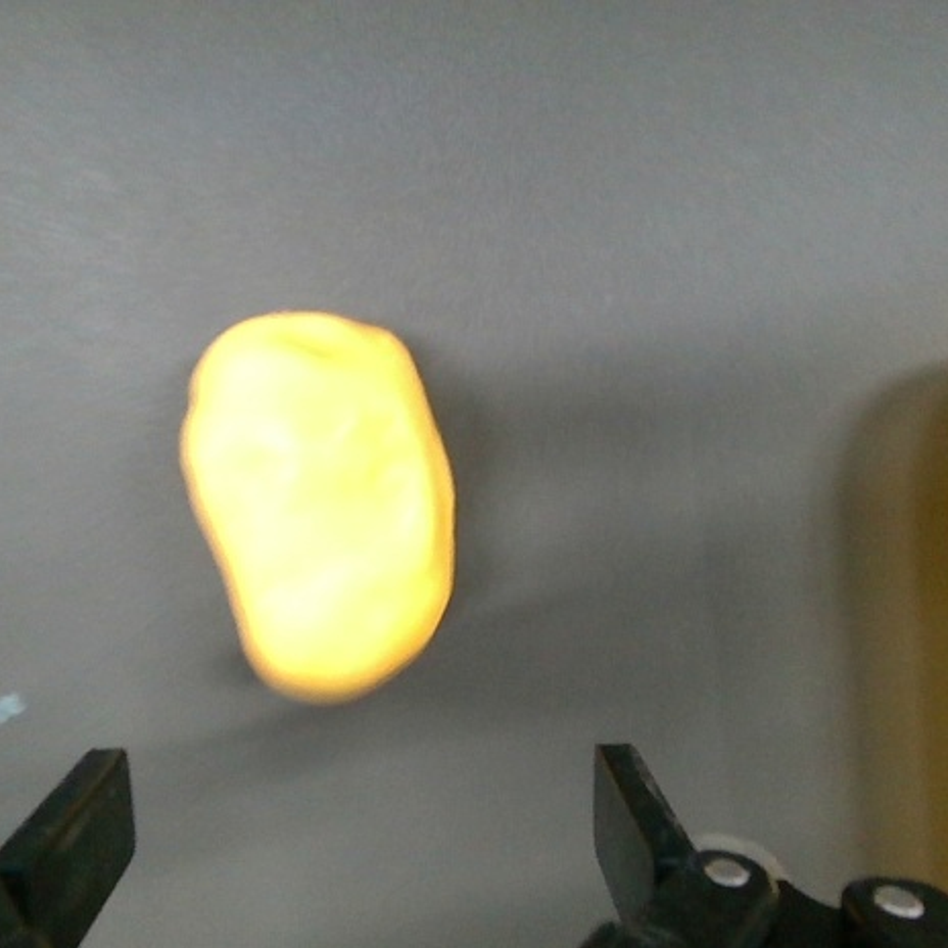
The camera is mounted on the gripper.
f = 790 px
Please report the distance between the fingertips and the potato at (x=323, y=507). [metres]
The fingertips are 0.064 m from the potato at (x=323, y=507).
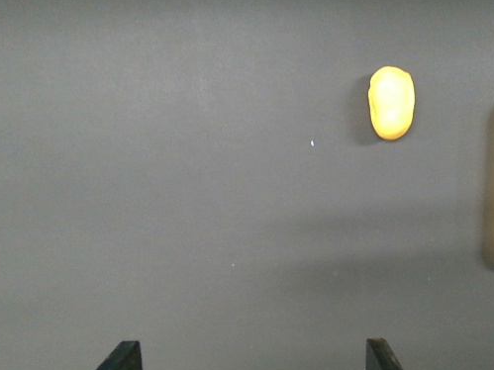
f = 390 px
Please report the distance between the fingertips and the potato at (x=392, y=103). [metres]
The fingertips are 0.426 m from the potato at (x=392, y=103).
